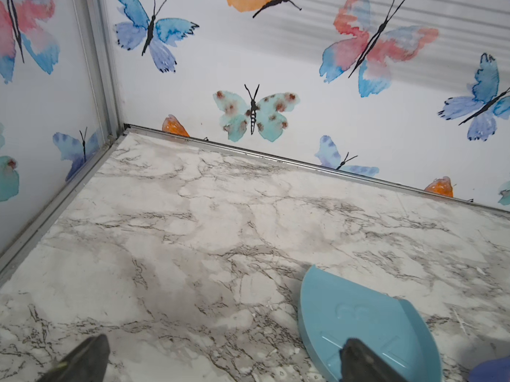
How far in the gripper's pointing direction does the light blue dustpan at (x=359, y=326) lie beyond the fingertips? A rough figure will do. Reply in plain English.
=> 12 cm more.
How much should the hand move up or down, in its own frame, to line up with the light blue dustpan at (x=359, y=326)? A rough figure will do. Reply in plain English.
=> It's 14 cm down.
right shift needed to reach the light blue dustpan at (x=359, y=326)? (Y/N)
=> Y
